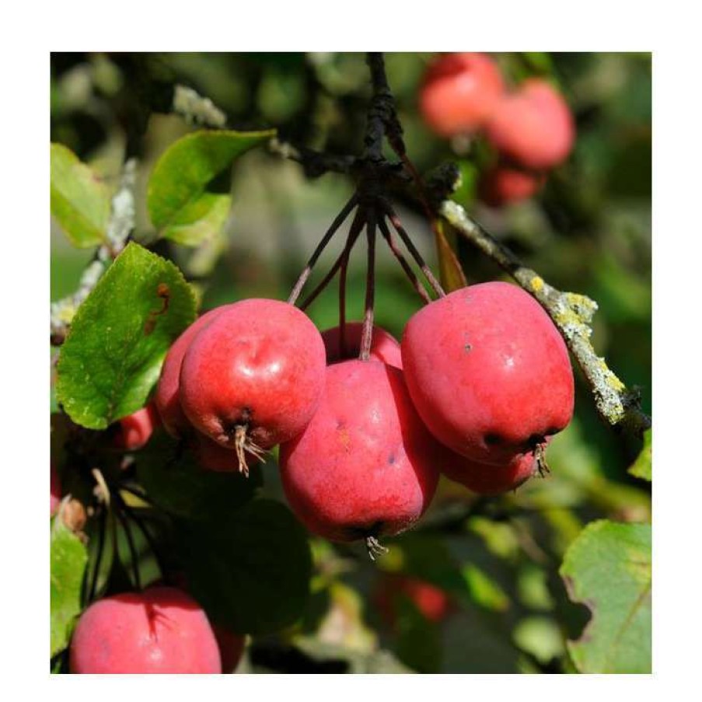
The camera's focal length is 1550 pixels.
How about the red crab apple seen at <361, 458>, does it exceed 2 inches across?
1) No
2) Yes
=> 1) No
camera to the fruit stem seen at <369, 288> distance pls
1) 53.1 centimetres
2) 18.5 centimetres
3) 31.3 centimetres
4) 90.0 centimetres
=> 3) 31.3 centimetres
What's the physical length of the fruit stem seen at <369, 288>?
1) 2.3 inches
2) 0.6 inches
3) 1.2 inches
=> 3) 1.2 inches
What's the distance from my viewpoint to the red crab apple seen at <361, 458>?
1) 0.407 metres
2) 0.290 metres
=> 2) 0.290 metres
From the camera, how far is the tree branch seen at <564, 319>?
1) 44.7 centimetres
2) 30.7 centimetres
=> 2) 30.7 centimetres
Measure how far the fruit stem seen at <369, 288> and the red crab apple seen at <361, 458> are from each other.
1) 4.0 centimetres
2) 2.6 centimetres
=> 1) 4.0 centimetres
